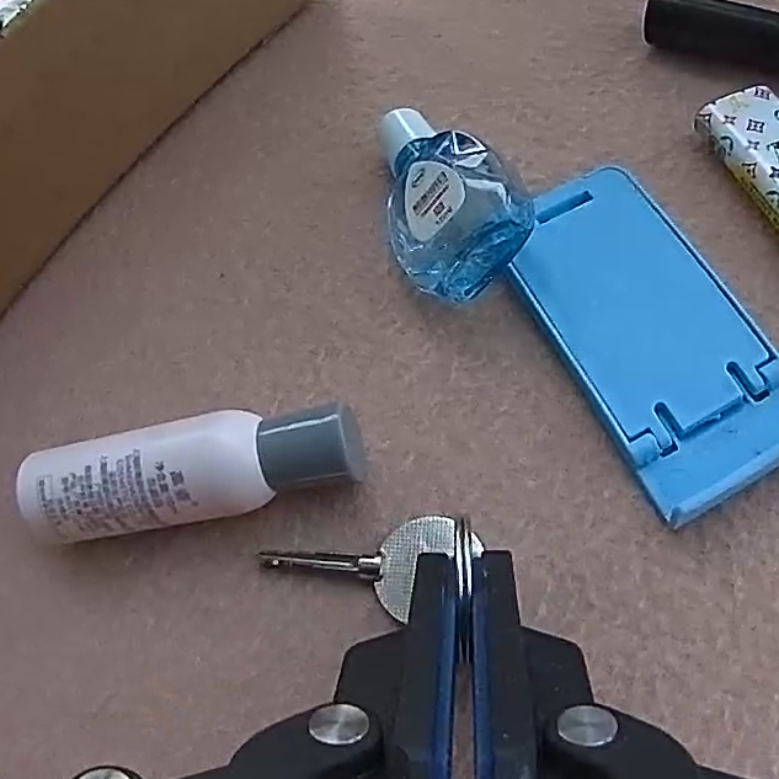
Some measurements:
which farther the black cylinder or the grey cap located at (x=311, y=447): The black cylinder
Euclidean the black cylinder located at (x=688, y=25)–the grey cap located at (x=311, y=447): 141 mm
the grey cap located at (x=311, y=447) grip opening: 19 mm
